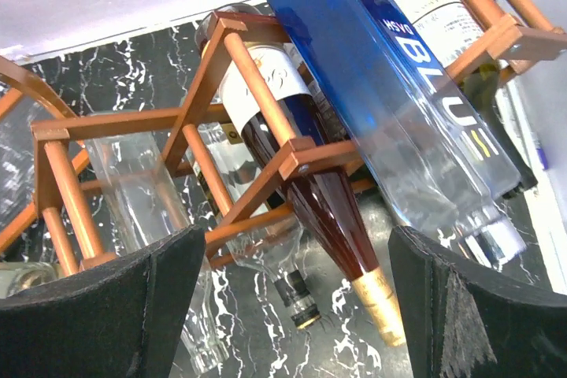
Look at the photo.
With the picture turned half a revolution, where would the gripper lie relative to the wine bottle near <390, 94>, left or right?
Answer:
right
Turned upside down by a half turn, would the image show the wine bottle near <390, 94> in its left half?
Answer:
yes
